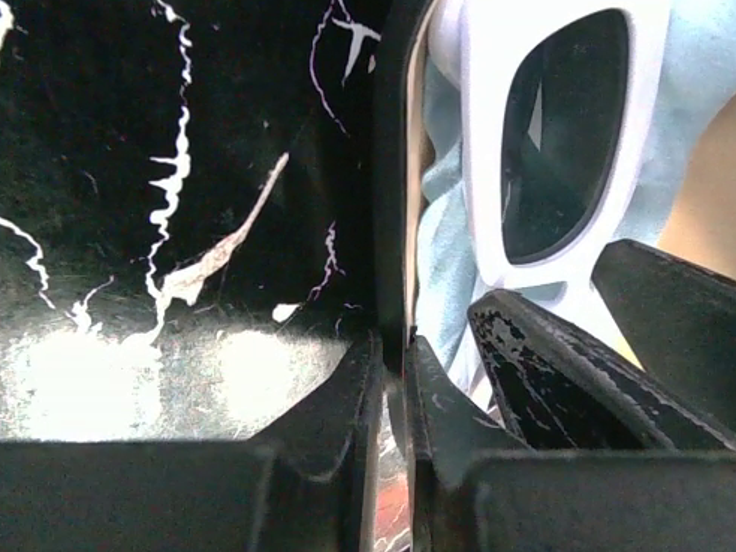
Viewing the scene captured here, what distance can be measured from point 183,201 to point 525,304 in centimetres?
6.6

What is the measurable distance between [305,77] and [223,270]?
0.128 ft

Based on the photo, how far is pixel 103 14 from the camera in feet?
0.241

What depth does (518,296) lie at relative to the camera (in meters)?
0.116

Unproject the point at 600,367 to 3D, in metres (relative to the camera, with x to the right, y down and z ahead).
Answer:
(0.038, 0.015, 0.094)

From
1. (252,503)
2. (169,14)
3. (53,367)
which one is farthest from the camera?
(53,367)

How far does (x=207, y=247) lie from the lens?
0.347 feet

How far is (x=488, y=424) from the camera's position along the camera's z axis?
87 mm

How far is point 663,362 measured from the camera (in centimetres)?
12.4

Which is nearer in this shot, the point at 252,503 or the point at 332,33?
the point at 252,503

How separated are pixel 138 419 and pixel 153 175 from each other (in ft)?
0.189

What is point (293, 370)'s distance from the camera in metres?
0.145

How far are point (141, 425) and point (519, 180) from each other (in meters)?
0.094

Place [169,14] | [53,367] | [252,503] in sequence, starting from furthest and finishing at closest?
[53,367]
[169,14]
[252,503]

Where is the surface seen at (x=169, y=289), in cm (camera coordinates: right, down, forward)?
(-3.6, 0.2, 10.7)

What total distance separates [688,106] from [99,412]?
128 millimetres

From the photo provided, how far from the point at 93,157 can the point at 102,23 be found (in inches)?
0.74

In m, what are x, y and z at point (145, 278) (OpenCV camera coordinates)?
(-0.038, 0.000, 0.102)

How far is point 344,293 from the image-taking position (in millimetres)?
138

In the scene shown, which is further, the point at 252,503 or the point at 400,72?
the point at 400,72

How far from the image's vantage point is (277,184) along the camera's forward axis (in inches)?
4.18

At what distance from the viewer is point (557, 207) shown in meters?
0.123
